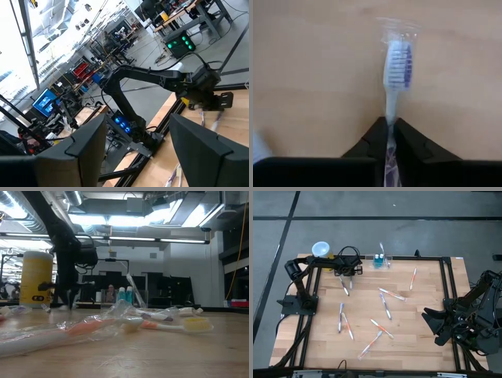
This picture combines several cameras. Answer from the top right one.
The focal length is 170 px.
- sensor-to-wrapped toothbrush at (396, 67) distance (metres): 0.095
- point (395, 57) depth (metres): 0.095
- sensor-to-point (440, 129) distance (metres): 0.105
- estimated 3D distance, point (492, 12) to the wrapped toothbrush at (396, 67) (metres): 0.075
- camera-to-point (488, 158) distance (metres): 0.107
